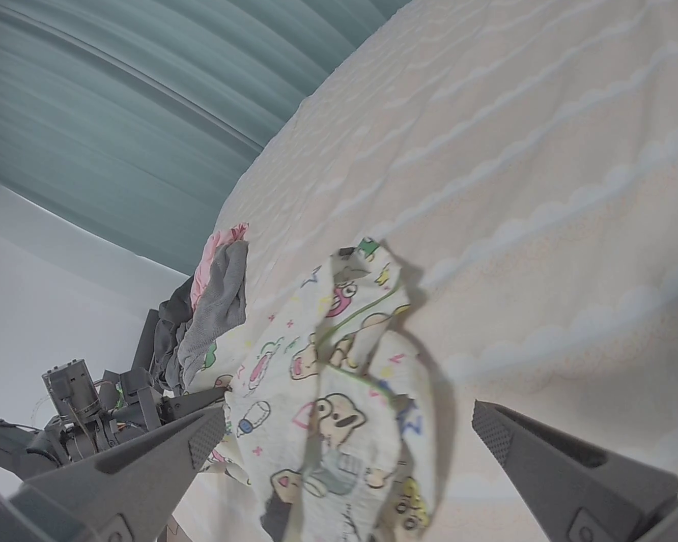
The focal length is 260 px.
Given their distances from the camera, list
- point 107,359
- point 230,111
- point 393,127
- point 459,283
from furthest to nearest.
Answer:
point 107,359, point 230,111, point 393,127, point 459,283

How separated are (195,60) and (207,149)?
53.4cm

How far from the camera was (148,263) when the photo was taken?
2.21m

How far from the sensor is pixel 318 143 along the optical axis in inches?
22.94

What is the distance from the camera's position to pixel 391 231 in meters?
0.26

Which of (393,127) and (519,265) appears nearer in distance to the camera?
(519,265)

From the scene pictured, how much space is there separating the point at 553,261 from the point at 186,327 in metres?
0.82

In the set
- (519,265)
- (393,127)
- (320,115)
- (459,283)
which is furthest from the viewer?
(320,115)

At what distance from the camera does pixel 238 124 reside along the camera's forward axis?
52.97 inches

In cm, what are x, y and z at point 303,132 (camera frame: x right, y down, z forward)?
(-10.9, -42.4, 75.3)

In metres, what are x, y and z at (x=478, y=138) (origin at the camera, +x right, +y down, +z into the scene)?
(0.134, -0.129, 0.221)

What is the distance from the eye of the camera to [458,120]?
0.826 feet

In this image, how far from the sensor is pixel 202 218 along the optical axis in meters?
1.88

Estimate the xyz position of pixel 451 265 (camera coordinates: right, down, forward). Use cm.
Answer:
(8.7, -0.4, 19.4)

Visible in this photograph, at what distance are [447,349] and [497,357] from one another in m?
0.04

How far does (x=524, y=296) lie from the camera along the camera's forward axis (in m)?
0.14

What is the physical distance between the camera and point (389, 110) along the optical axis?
372mm

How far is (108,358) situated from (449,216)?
2.70 m

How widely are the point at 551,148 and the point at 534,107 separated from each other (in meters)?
0.06

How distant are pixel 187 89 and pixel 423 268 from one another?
1.61m

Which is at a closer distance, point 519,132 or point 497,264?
point 497,264

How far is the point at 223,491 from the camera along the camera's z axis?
0.30 metres

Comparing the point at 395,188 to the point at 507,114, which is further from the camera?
the point at 395,188
